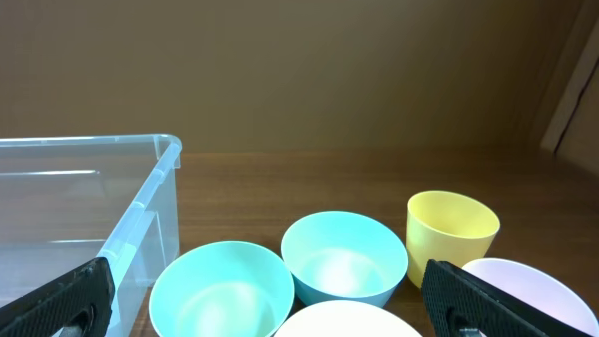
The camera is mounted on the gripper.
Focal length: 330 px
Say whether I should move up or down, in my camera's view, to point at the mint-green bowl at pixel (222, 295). Down
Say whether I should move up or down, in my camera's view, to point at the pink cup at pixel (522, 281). Down
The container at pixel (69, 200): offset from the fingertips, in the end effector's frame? 23.6 cm left / 12.7 cm down / 23.8 cm forward
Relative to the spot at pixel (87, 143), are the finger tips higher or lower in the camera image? Lower
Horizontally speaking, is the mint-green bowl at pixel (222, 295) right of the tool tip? No
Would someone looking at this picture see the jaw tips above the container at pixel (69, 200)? No
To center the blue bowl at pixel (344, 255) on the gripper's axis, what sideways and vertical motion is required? 7.6 cm right / 18.3 cm down
